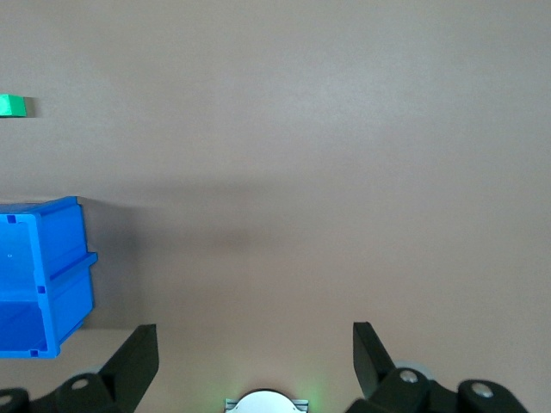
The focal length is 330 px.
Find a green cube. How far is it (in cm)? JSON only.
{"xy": [14, 102], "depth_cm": 57.9}
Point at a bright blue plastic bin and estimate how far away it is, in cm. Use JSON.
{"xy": [46, 297], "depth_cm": 52.7}
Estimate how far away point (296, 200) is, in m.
0.631
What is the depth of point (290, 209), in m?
0.635
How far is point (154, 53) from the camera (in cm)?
58.1
